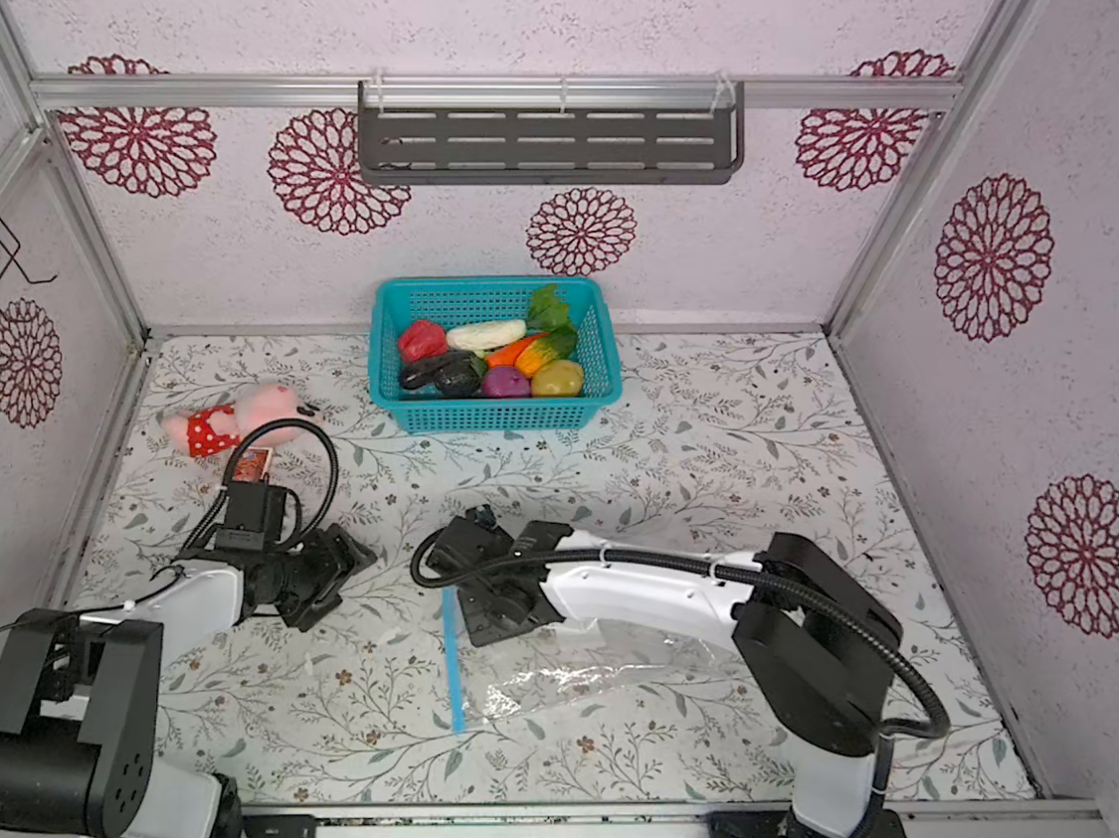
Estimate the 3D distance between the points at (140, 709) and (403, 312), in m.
0.792
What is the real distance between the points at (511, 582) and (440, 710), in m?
0.295
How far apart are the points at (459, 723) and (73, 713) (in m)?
0.443
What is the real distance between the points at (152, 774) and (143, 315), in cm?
88.3
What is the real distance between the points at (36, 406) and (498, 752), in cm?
74.5
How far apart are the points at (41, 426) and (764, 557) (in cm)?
92.1
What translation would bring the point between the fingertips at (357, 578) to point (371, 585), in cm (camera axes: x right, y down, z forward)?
1.5, 1.4, 2.2
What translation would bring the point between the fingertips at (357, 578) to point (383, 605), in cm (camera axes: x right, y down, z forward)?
3.2, 3.5, 0.1
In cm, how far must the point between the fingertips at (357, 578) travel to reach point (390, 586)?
4.8
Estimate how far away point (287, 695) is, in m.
0.860
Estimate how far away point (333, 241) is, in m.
1.145
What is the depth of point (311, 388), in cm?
116.9
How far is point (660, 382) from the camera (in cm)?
117.0
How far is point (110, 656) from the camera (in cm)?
46.3
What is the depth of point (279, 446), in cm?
107.0
